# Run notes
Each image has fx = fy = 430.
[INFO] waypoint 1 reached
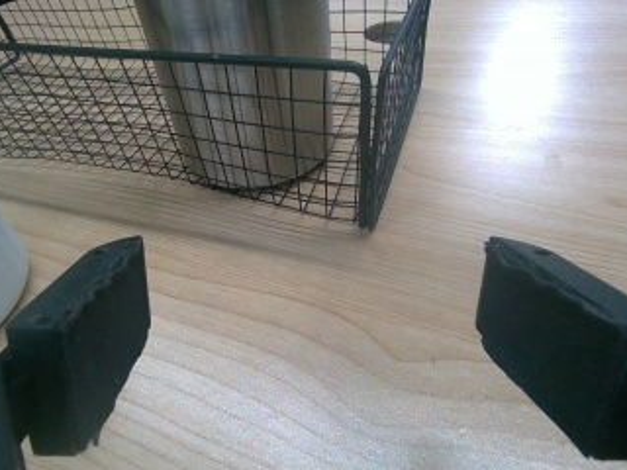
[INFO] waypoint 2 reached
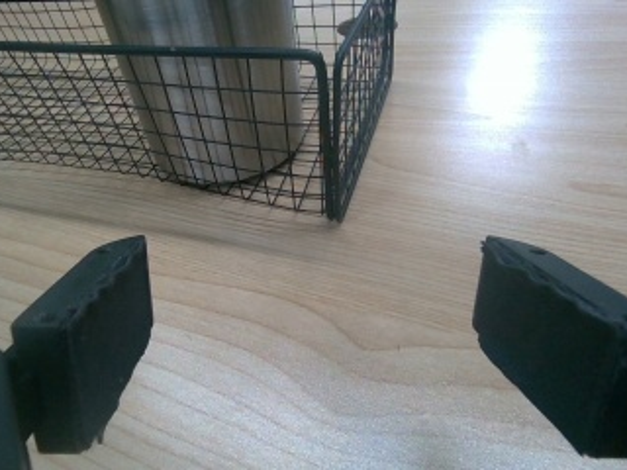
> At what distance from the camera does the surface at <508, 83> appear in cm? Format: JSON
{"value_cm": 27.3}
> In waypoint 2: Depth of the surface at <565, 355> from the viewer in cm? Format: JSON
{"value_cm": 7.5}
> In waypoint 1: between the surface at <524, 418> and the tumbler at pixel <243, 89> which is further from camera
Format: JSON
{"value": "tumbler at pixel <243, 89>"}
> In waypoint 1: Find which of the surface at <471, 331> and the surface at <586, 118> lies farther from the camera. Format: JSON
{"value": "surface at <586, 118>"}
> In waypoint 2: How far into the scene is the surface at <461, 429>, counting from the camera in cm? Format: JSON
{"value_cm": 13.0}
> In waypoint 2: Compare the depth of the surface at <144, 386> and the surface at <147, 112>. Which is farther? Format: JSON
{"value": "surface at <147, 112>"}
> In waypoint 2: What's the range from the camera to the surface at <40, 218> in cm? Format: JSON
{"value_cm": 21.3}
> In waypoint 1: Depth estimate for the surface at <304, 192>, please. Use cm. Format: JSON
{"value_cm": 21.9}
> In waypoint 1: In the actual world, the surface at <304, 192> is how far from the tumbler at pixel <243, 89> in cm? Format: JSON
{"value_cm": 6.2}
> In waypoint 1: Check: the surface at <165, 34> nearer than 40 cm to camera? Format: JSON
{"value": true}
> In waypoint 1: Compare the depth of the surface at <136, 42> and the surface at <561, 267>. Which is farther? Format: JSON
{"value": "surface at <136, 42>"}
